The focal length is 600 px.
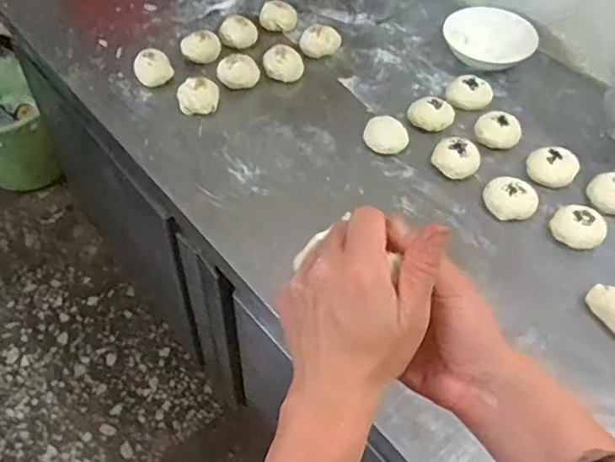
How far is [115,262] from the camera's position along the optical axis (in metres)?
1.76

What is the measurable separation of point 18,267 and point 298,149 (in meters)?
1.21

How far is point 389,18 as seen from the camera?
4.179 feet

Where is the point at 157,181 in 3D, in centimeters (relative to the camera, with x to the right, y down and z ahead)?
(-23.4, -7.7, 93.0)

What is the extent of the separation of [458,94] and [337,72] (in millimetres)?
233

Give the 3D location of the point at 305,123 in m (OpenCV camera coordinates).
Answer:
(-0.004, -0.186, 1.033)

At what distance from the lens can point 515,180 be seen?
0.90 meters

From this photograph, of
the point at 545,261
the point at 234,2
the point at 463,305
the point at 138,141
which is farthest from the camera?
the point at 234,2

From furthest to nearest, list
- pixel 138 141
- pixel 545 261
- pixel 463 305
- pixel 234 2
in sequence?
pixel 234 2, pixel 138 141, pixel 545 261, pixel 463 305

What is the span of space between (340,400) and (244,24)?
3.182 ft

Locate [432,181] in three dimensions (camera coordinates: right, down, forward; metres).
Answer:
(0.197, -0.078, 0.941)

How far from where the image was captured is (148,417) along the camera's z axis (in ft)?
4.96

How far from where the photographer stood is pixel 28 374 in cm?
159.4

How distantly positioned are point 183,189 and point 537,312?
0.54 m

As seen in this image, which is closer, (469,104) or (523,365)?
(523,365)

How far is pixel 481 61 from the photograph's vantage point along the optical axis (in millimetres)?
1138

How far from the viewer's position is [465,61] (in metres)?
1.16

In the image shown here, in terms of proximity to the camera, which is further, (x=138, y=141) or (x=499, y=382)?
(x=138, y=141)

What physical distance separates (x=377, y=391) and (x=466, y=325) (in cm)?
6.8

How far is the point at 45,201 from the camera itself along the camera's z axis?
2.01m

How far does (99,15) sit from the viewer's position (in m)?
1.22

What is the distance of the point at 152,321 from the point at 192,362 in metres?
0.18

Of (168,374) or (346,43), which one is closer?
(346,43)
